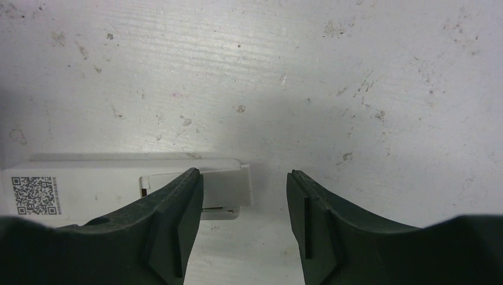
left shift needed to align gripper with the QR code label? Reply YES or NO. YES.
